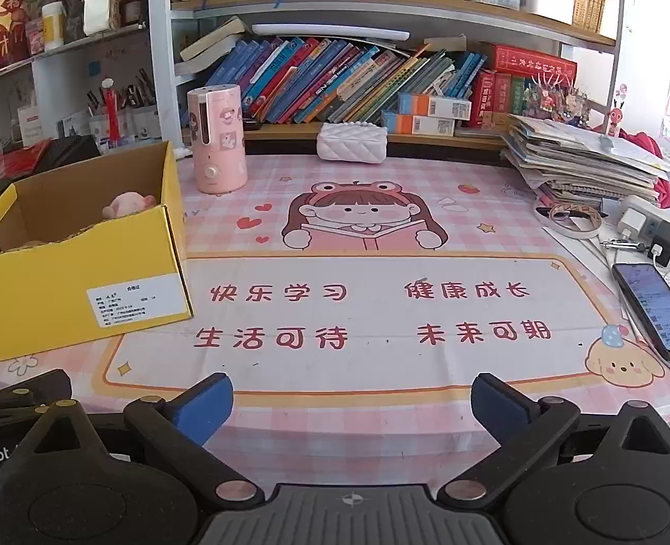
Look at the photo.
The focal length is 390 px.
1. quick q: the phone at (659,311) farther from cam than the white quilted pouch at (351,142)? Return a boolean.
false
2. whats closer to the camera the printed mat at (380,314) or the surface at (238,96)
the printed mat at (380,314)
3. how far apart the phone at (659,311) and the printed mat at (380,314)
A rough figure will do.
330 mm
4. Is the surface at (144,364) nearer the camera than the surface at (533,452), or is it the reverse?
the surface at (533,452)
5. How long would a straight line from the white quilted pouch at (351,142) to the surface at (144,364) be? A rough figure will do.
506 mm
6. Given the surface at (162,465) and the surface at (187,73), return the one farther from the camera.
the surface at (187,73)
